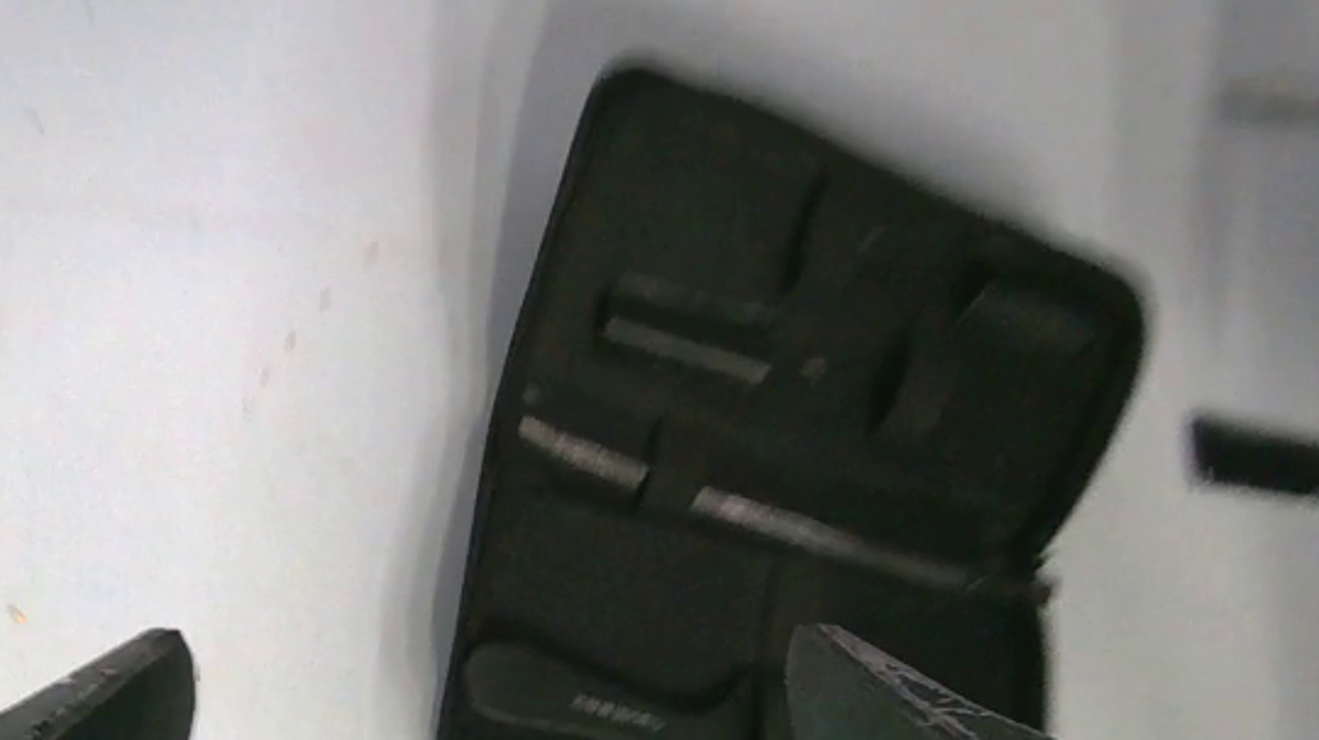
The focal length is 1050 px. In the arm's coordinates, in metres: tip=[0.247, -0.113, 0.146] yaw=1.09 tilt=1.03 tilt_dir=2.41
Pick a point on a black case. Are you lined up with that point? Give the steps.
Black case: pixel (817, 384)
Going straight down, the gripper lands at: (294, 652)
Error right in the picture ≈ 0.158 m
Error up in the picture ≈ 0.082 m
Picture right, in the arm's axes = (cos(yaw), sin(yaw)) = (cos(1.09), sin(1.09)) = (0.462, 0.887)
Picture up, in the arm's axes = (-sin(yaw), cos(yaw)) = (-0.887, 0.462)
Move = error right × picture right + error up × picture up = 0.158 × (0.462, 0.887) + 0.082 × (-0.887, 0.462) = (0.000, 0.178) m
Target = tip + move = (0.247, -0.113) + (0.000, 0.178) = (0.247, 0.065) m
Length of the move = √(0.000² + 0.178²) = 0.178 m
Lined up (within 0.02 m)? 0.178 ≥ 0.02, so no
